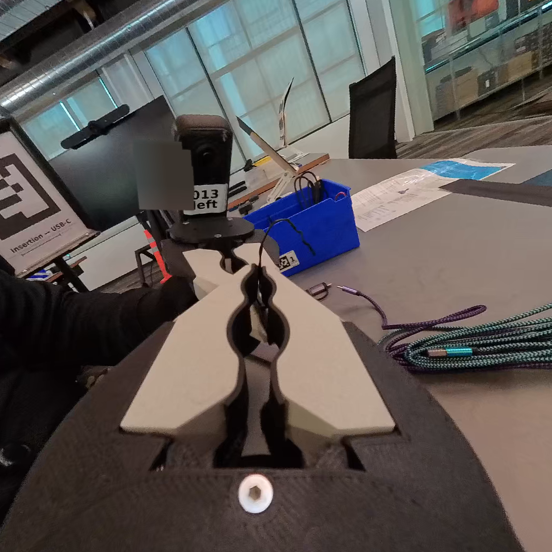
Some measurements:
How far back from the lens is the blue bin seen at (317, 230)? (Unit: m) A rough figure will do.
It's roughly 0.5 m from the lens.
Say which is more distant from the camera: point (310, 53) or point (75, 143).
Point (310, 53) lies farther out.
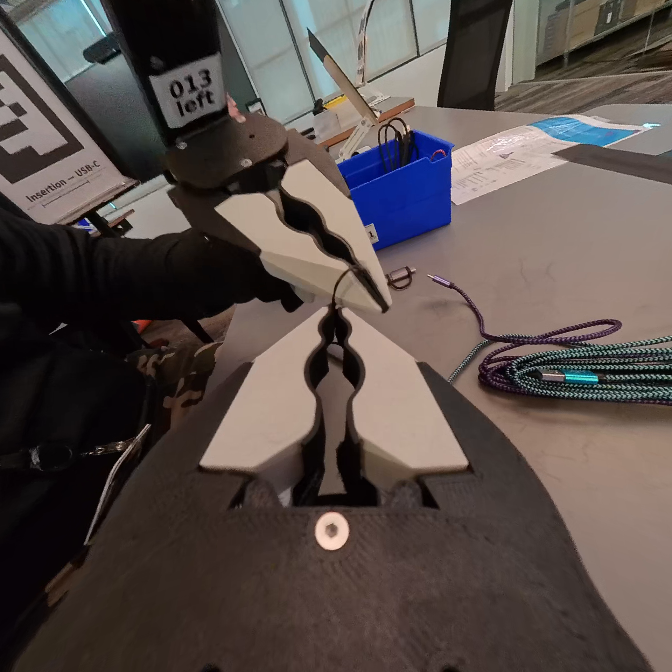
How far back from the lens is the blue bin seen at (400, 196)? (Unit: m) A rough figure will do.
It's roughly 0.4 m from the lens.
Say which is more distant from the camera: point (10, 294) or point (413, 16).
Point (413, 16) lies farther out.
